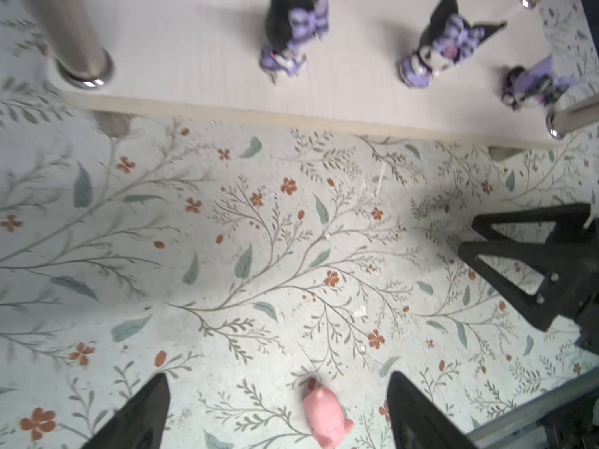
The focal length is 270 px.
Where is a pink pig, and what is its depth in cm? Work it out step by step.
Location: (331, 425)
Edge pixels: (310, 428), (341, 407)
Apparent size = √((341 - 310)² + (428 - 407)²) = 37 px
True size ≈ 3.0 cm
Depth = focal length · true size / apparent size = 270 · 3.0 / 37 = 21.9 cm
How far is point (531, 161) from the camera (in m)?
0.387
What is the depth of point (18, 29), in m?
0.213
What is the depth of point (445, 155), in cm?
33.6
